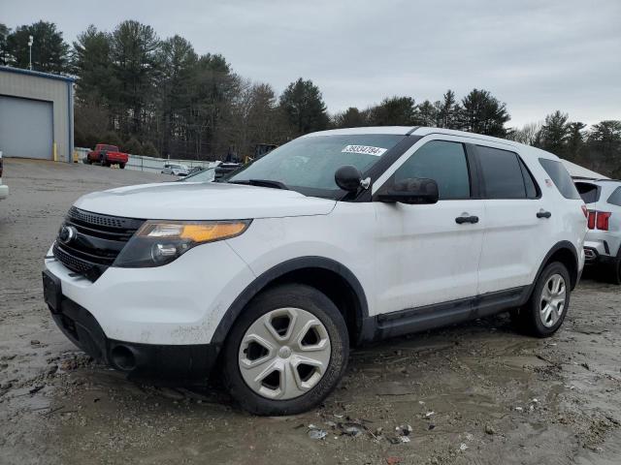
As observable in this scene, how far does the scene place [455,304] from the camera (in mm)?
3791

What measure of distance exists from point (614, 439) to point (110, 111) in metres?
66.8

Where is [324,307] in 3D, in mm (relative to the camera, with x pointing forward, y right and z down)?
(3023, 82, 439)

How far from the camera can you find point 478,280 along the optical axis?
156 inches

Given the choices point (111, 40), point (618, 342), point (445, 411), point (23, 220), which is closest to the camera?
point (445, 411)

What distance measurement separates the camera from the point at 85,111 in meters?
54.8

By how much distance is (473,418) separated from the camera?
312 centimetres

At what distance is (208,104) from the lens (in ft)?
218

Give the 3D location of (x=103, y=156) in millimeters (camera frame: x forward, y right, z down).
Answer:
(37938, -15164, -5576)

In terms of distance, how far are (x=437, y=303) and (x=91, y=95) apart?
63.6 m

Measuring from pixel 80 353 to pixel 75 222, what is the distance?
1.24 meters

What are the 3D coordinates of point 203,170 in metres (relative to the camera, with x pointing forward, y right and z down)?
(9.78, -2.02, -1.16)

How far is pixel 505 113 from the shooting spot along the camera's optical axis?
217 feet

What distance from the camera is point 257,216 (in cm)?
277

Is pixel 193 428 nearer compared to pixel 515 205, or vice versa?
pixel 193 428

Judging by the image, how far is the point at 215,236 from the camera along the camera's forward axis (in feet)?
8.70

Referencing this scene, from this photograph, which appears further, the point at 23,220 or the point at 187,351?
the point at 23,220

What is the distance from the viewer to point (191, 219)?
2.64 m

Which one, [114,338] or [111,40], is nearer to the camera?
[114,338]

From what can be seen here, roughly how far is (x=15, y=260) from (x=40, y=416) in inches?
183

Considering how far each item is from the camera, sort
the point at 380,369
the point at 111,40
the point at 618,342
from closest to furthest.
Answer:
the point at 380,369, the point at 618,342, the point at 111,40

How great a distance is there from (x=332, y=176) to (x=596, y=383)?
8.18 ft

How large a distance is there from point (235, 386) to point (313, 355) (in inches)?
19.0
